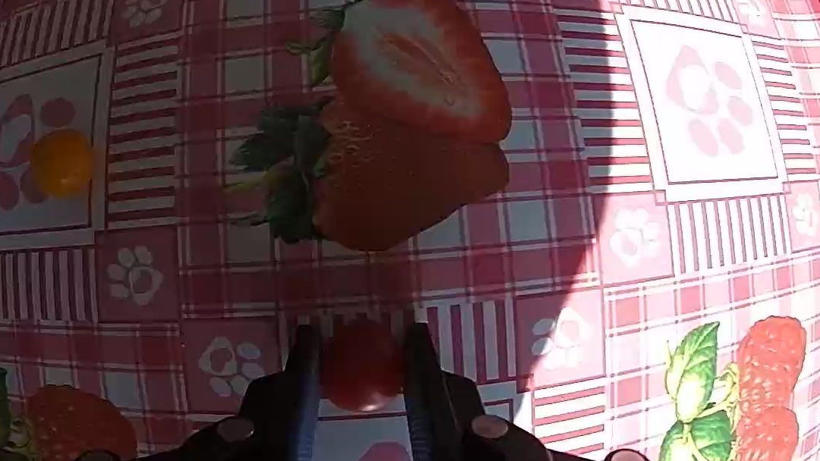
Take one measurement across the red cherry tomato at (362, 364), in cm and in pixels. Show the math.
True size ~ 2.6 cm
Edge pixels: (360, 412), (365, 316)
Size in pixels = sqrt((365 - 360)**2 + (412 - 316)**2) = 96 px
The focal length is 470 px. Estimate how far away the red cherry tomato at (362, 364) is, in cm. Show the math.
Distance = focal length * true size / size in pixels = 470 * 2.6 / 96 = 12.7 cm
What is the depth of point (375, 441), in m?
0.12
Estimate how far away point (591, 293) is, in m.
0.13
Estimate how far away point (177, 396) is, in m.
0.13
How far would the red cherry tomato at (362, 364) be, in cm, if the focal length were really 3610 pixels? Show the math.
Distance = focal length * true size / size in pixels = 3610 * 2.6 / 96 = 97.8 cm
